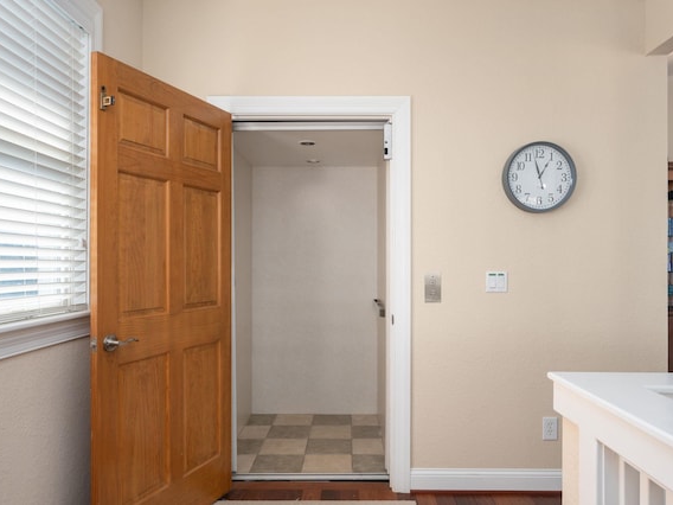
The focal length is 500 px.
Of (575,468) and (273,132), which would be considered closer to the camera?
(575,468)

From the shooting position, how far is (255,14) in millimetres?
2692

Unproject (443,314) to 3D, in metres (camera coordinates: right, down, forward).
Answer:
(0.58, 0.34, 2.69)

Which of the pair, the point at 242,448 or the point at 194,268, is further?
the point at 242,448

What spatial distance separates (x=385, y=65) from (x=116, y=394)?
80.8 inches

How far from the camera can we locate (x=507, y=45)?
8.77ft

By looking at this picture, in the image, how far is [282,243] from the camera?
170 inches

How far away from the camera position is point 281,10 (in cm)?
269

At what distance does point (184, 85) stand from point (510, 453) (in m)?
2.64

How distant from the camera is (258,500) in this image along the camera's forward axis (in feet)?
8.63

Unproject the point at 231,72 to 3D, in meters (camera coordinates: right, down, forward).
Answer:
(-0.56, -0.97, 2.70)

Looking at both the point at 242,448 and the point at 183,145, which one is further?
the point at 242,448

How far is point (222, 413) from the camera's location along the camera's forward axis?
2.64 metres

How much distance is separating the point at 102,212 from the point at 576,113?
239 cm

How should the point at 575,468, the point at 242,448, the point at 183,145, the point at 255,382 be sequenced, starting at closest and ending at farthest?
the point at 575,468 < the point at 183,145 < the point at 242,448 < the point at 255,382

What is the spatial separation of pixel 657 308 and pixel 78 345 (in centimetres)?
286

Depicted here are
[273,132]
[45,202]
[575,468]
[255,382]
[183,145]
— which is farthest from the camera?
[255,382]

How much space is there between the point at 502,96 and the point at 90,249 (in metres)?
2.15

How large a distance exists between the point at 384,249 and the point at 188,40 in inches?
69.1

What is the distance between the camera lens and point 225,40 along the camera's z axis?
2696mm

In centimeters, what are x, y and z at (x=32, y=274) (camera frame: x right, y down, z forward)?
(-109, 8, 181)

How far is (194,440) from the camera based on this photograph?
2456mm

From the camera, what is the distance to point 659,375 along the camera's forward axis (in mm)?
1579
